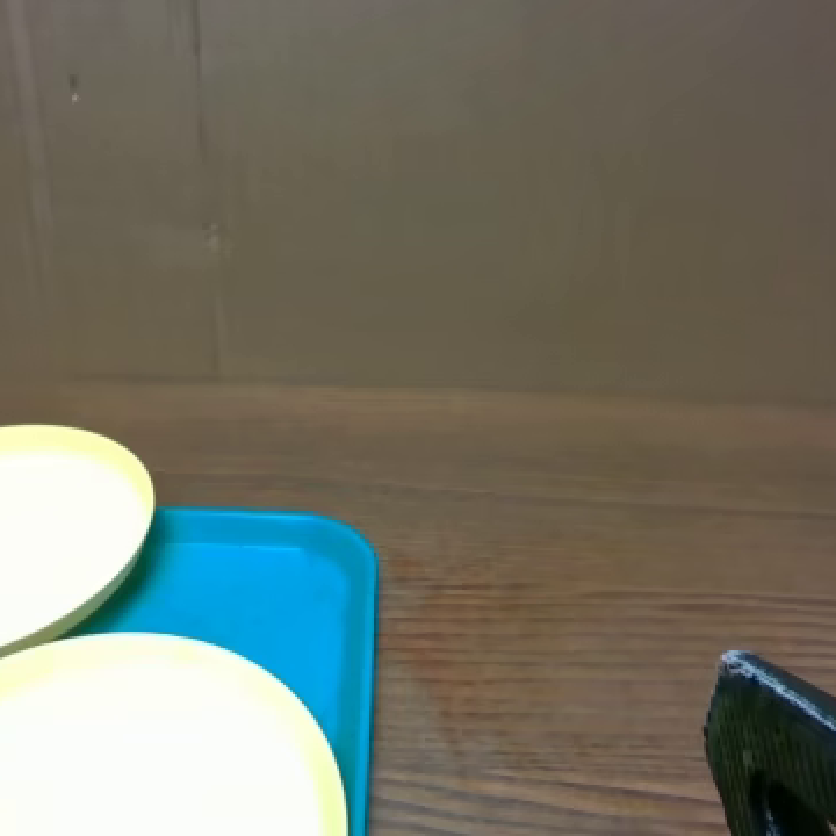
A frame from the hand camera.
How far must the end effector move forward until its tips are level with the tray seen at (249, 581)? 25.4 centimeters.
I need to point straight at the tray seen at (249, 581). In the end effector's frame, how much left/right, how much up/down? Left 5.2 centimeters; down 17.5 centimeters.
